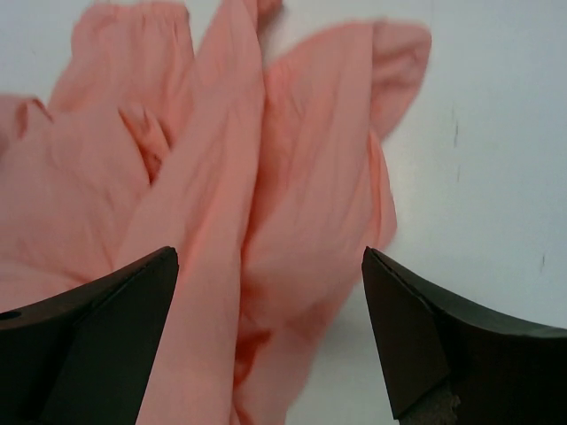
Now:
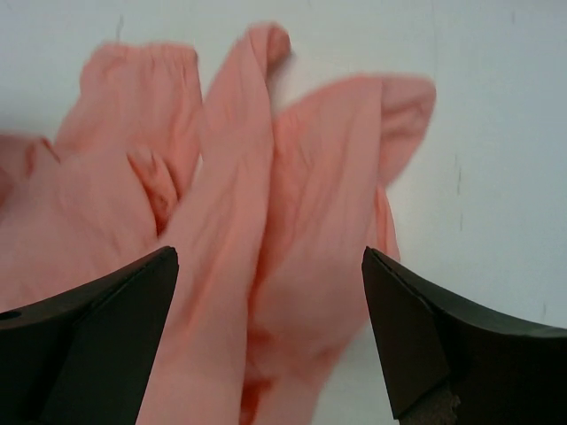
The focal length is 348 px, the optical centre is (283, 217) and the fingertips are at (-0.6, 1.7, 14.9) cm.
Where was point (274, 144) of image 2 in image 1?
[265, 94]
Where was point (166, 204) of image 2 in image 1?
[159, 162]
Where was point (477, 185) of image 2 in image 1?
[474, 136]
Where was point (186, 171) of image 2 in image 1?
[179, 129]
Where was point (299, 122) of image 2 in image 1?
[290, 71]
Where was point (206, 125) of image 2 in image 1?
[198, 81]
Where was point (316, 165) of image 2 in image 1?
[308, 113]
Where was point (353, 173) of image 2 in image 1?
[345, 121]
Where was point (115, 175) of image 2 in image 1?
[108, 133]
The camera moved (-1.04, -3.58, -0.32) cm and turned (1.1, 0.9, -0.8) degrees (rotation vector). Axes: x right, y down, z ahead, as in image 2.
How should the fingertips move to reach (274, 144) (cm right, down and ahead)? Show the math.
Match in image 1: (265, 94)
Lens distortion: small
With the camera's turn undone = (265, 94) rotated by (-1.1, -0.9, 0.8) degrees = (261, 101)
Disparity in y = 101 − 144 = -43 px
Pixels from centre = 101 − 217 = -116 px
Depth = (focal length × move down − pixels from centre × move ahead) ÷ disparity = (348 × (-3.58) − (-116) × (-0.32)) ÷ (-43) = (-1245.84 − 37.12) ÷ (-43) = -1282.96 ÷ (-43) = 29.8 cm
Right of the camera = (x − centre x) × depth ÷ focal length = (274 − 283) × 29.8 ÷ 348 = -0.8 cm
Down from the camera = (y − centre y) × depth ÷ focal length = (144 − 217) × 29.8 ÷ 348 = -6.3 cm
From the fingertips = (right, down, depth) − fingertips = (-0.8, -6.3, 29.8) − (-0.6, 1.7, 14.9) = (-0.2, -8.0, 14.9) cm
Between the fingers? no
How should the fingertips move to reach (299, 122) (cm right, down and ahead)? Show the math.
Match in image 1: (290, 71)
Lens distortion: small
With the camera's turn undone = (290, 71) rotated by (-1.1, -0.9, 0.8) degrees = (286, 79)
Disparity in y = 79 − 122 = -43 px
Pixels from centre = 79 − 217 = -138 px
Depth = (focal length × move down − pixels from centre × move ahead) ÷ disparity = (348 × (-3.58) − (-138) × (-0.32)) ÷ (-43) = (-1245.84 − 44.16) ÷ (-43) = -1290 ÷ (-43) = 30.0 cm
Right of the camera = (x − centre x) × depth ÷ focal length = (299 − 283) × 30.0 ÷ 348 = 1.4 cm
Down from the camera = (y − centre y) × depth ÷ focal length = (122 − 217) × 30.0 ÷ 348 = -8.2 cm
From the fingertips = (right, down, depth) − fingertips = (1.4, -8.2, 30.0) − (-0.6, 1.7, 14.9) = (2.0, -9.9, 15.1) cm
Between the fingers? no
